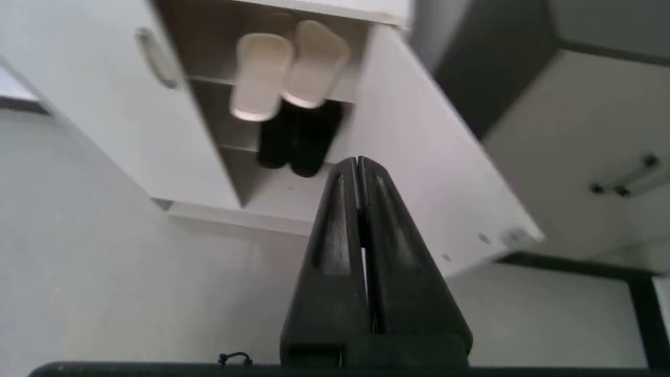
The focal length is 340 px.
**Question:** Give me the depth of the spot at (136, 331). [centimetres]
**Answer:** 102.3

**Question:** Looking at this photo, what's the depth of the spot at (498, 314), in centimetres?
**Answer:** 108.2

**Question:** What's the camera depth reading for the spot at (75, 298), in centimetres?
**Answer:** 103.9

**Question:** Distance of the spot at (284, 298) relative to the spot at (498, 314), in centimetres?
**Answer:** 68.3

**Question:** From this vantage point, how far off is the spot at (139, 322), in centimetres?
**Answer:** 103.3

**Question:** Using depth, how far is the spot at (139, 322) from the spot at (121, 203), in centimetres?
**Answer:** 38.3

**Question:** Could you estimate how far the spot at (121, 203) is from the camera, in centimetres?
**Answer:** 112.6

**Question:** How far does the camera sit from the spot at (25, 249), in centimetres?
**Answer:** 105.8

